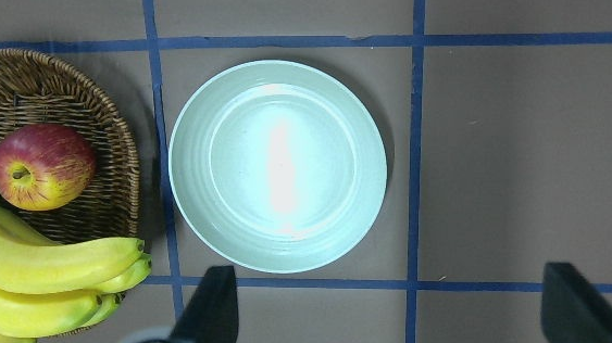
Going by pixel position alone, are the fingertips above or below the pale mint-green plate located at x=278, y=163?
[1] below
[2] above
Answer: 1
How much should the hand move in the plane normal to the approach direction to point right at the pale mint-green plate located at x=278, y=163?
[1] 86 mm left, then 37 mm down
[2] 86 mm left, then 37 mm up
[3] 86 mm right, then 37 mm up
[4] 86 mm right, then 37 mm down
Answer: 1
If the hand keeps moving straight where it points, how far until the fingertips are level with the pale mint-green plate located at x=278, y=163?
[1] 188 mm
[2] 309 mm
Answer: 2
